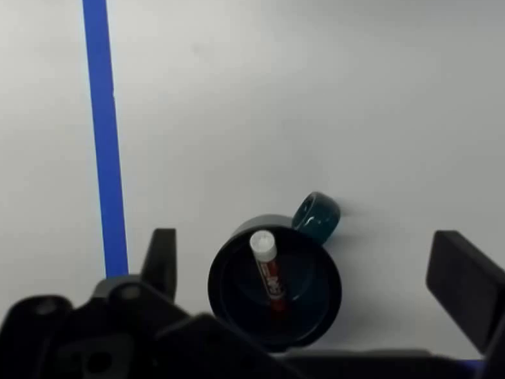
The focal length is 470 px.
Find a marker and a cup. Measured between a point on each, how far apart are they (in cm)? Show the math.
Marker: pixel (268, 269), depth ~ 36.9 cm
Cup: pixel (311, 281), depth ~ 42.6 cm
Difference in the image plane ~ 4.9 cm
Depth difference = 42.6 - 36.9 = 5.7 cm
Distance = sqrt(difference in the image plane**2 + depth difference**2) = sqrt(4.9**2 + 5.7**2) = 7.5 cm
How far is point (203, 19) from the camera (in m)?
0.44
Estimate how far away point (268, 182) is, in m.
0.45
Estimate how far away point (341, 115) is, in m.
0.43
